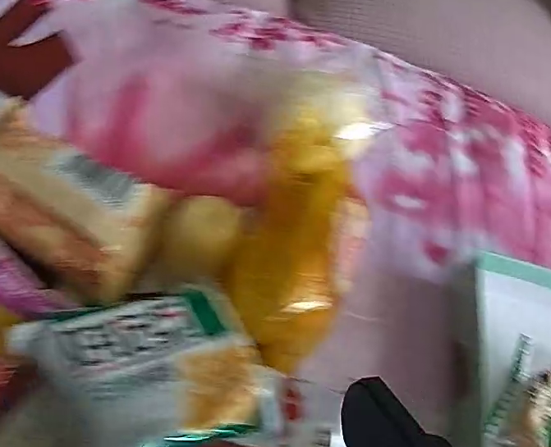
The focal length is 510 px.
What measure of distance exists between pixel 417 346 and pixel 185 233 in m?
0.126

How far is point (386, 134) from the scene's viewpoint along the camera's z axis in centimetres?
31.8

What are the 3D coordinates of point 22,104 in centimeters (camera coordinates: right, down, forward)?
(-12.5, -6.2, 22.8)

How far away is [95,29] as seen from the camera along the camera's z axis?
297 mm

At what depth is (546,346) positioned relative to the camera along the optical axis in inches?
10.25

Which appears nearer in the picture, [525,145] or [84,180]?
[84,180]

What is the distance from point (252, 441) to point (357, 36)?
0.364 metres

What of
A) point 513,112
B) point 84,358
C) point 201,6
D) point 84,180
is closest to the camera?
point 84,358

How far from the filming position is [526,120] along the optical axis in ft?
1.292

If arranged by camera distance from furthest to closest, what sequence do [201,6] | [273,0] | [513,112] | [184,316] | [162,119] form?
[273,0] → [513,112] → [201,6] → [162,119] → [184,316]

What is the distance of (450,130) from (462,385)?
19.0cm

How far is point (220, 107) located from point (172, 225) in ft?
0.345

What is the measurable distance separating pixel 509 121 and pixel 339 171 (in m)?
0.248

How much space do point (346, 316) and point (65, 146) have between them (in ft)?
0.492

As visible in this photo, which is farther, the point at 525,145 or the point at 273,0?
the point at 273,0

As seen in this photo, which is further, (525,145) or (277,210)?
(525,145)

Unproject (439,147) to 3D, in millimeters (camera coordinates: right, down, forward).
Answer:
(114, -50, 329)

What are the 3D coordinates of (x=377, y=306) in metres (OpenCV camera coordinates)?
(0.051, 0.040, 0.244)

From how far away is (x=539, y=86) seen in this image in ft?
1.472

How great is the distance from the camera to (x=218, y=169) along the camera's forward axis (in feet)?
0.861

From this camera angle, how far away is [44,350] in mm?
132

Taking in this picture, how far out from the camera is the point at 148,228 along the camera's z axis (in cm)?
20.9

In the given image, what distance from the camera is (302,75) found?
0.882 feet
